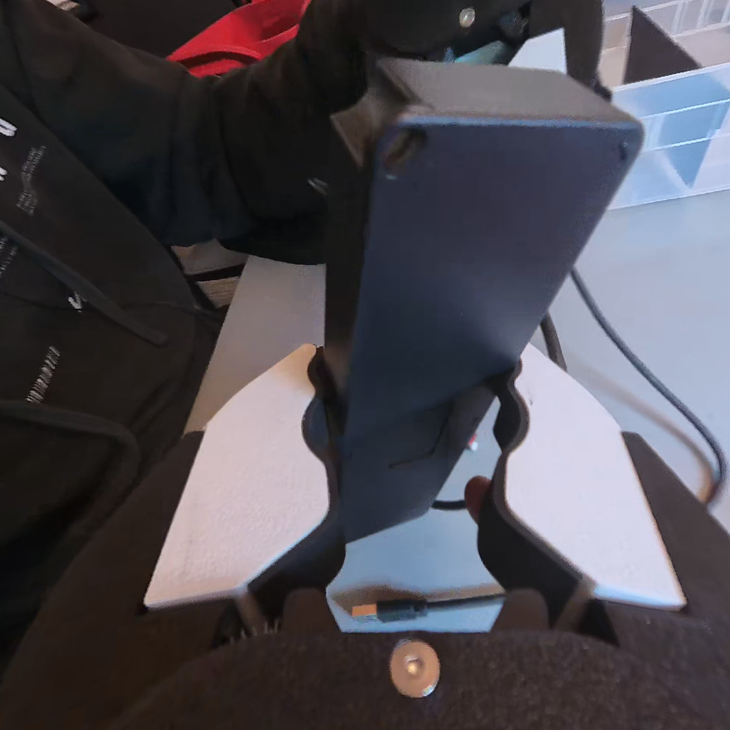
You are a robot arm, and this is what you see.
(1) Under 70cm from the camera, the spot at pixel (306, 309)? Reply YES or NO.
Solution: YES.
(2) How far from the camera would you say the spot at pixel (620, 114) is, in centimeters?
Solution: It's roughly 6.2cm from the lens.
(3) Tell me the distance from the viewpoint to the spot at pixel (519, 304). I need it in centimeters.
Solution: 8.6cm.
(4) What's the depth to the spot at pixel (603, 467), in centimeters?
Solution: Somewhere near 7.6cm.
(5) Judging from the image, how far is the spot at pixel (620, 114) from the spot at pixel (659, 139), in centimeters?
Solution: 30.9cm
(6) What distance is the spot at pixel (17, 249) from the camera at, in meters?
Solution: It's about 0.297m away.
